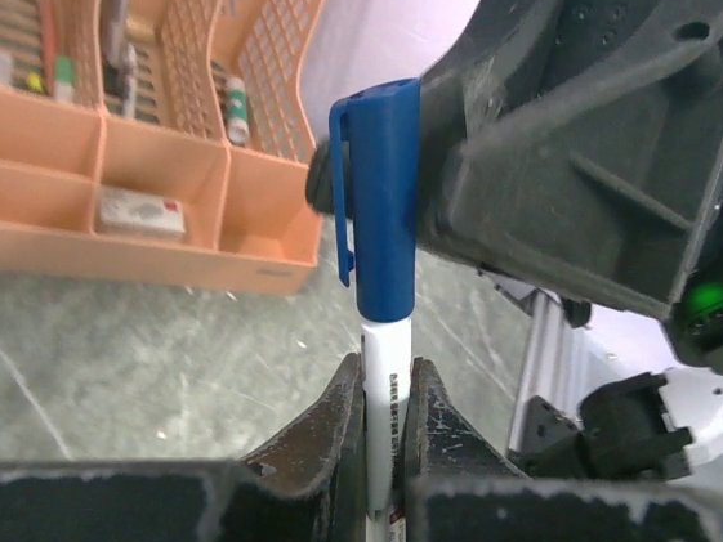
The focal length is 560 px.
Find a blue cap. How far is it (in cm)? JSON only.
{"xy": [374, 116], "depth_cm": 8.4}
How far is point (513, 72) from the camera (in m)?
0.15
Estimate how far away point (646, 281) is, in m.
0.13
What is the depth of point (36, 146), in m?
0.34
